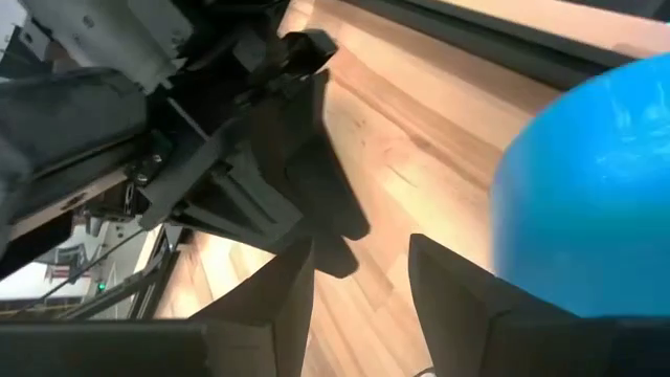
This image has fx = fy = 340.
What's the camera's distance to point (349, 78)?

30.8 centimetres

Are the camera and point (171, 285) less than 110 centimetres apart? Yes or no?

yes

Estimate the distance from the camera to point (482, 360).

6.4 centimetres

closer to camera: point (332, 43) or point (371, 248)?

point (332, 43)

Which is further off, point (474, 169) or point (486, 340)?

point (474, 169)

